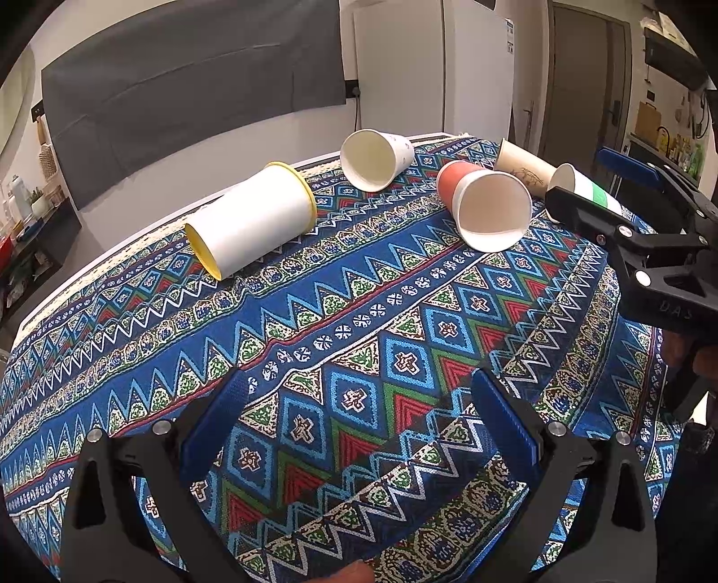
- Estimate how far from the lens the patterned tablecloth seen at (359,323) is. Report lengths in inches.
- 6.8 inches
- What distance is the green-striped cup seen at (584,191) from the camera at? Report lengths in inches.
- 8.1 inches
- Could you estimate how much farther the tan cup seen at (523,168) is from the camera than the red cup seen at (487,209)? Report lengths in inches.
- 2.5 inches
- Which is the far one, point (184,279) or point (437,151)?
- Point (437,151)
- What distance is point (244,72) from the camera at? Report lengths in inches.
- 26.4 inches
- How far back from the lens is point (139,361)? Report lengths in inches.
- 6.0 inches
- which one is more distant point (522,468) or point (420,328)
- Point (420,328)
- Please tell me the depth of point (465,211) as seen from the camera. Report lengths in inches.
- 8.4 inches
